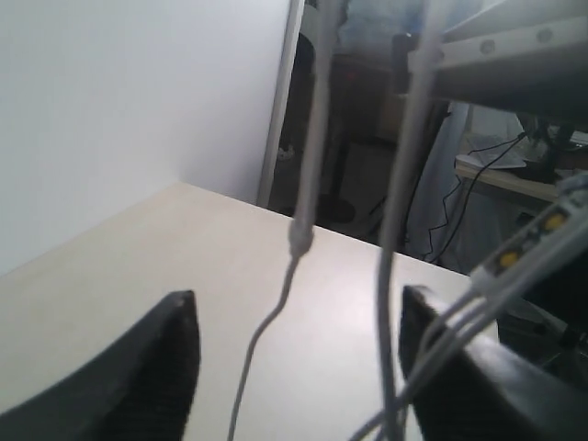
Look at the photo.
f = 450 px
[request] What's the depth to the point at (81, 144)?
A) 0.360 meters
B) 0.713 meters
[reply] B) 0.713 meters
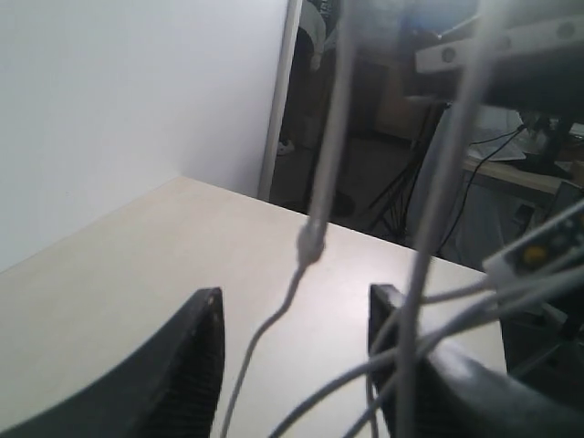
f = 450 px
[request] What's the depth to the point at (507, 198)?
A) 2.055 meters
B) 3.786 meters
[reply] A) 2.055 meters
